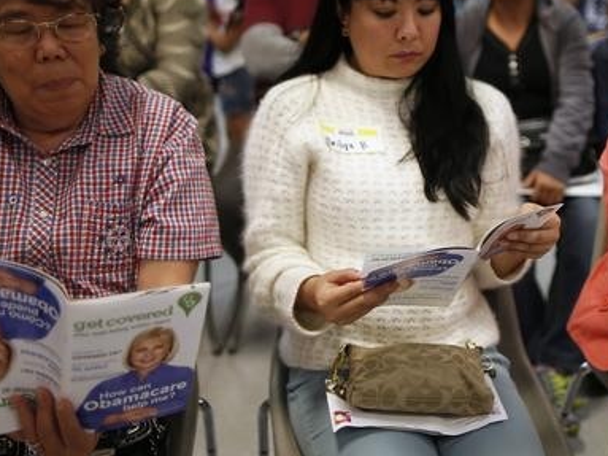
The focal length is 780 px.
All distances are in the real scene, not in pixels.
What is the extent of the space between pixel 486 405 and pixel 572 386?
0.74 m

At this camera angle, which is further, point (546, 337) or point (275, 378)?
point (546, 337)

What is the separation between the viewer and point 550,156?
2.45 meters

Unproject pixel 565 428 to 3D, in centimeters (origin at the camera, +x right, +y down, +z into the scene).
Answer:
(80, 61, 236)

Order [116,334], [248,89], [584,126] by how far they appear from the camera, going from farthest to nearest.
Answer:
1. [248,89]
2. [584,126]
3. [116,334]

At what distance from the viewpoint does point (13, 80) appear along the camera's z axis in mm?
1396

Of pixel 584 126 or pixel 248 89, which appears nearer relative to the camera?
pixel 584 126

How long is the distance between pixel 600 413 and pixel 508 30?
1.33 meters

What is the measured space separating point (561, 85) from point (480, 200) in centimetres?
115

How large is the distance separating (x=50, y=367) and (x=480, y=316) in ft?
2.85

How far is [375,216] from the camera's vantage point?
5.13 feet

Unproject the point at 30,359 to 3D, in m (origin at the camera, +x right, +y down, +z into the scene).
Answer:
(-0.36, 0.17, 1.14)

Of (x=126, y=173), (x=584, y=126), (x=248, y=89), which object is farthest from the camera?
(x=248, y=89)

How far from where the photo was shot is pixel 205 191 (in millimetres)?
1515

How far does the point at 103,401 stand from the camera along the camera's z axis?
1186 millimetres

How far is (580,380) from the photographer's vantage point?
196cm

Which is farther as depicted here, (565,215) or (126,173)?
(565,215)

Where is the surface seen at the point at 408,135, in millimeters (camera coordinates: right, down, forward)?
(217, -191, 1613)

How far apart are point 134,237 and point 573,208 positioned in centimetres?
155

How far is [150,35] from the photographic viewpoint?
2512mm

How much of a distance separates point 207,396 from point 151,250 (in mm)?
1356

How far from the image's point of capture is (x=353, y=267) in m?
1.58

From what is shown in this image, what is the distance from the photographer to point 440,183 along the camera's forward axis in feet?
5.14
